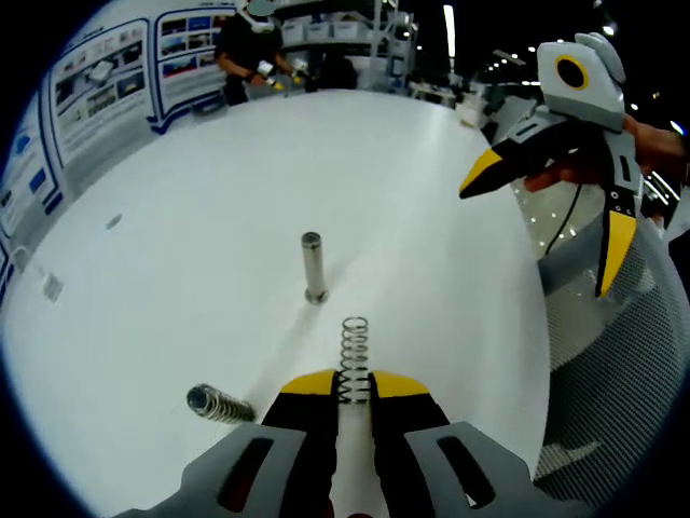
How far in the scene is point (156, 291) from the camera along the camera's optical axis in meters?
0.158

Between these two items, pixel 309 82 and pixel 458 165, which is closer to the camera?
pixel 458 165

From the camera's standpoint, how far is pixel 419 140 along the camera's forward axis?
45.9cm

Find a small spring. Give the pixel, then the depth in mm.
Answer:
(353, 350), 145 mm

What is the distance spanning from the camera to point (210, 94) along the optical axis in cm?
148.5

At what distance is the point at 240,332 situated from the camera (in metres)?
0.146

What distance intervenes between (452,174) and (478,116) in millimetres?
678

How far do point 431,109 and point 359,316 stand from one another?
1219mm

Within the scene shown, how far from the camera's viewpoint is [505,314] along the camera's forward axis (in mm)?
167

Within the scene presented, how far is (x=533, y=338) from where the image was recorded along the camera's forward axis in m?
0.150

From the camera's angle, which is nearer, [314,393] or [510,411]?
[314,393]

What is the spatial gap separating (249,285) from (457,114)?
1.038 m

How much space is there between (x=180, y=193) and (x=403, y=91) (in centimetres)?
356.2

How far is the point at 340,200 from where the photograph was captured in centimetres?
25.9

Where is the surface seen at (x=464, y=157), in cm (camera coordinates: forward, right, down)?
(42.5, 25.9, -24.0)

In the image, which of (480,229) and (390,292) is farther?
(480,229)

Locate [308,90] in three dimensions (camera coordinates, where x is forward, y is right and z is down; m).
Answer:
(1.092, -0.244, -1.068)

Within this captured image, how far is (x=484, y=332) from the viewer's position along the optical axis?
0.511ft

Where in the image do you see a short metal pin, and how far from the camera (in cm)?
(314, 267), 13.9 cm
